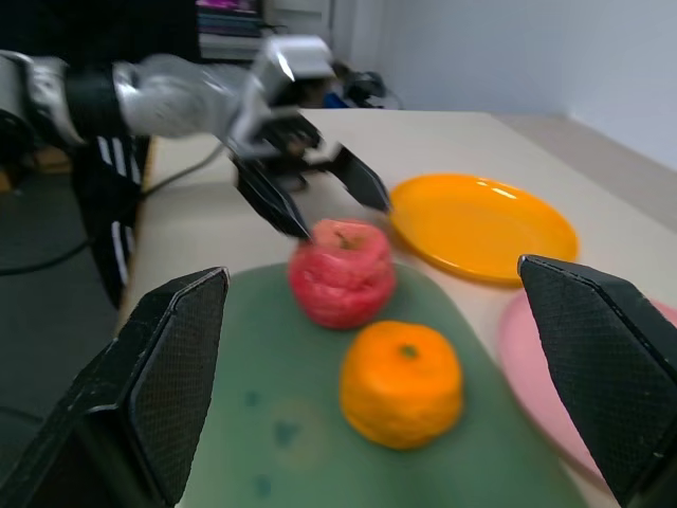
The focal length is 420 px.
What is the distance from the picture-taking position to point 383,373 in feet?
0.724

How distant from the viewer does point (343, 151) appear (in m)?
0.356

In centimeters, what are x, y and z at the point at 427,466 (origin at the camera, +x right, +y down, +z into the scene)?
(5.4, 12.1, 23.4)

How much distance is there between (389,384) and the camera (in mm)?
217

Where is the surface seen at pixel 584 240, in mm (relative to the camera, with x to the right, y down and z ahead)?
(276, -14, 455)

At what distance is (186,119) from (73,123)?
0.087m

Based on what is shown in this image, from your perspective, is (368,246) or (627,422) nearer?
(627,422)

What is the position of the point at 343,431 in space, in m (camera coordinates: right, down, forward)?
(0.006, 0.106, 0.247)

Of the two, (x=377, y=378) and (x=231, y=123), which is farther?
(x=231, y=123)

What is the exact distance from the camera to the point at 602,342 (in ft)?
0.231

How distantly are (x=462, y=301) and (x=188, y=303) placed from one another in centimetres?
31.2

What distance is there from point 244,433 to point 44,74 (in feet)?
0.979

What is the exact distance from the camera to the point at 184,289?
0.077 m

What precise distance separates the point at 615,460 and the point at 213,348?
0.076 m

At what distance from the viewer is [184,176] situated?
479mm

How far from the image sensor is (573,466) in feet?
0.797

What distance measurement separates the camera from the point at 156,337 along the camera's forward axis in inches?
2.56

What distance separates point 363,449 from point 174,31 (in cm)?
86.5

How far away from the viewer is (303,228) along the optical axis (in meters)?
0.289

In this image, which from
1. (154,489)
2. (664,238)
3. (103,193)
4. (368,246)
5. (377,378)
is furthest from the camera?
(103,193)

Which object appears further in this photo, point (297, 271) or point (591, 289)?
point (297, 271)

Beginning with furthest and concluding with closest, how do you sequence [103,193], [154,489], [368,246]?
[103,193], [368,246], [154,489]

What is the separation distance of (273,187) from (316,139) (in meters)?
0.065
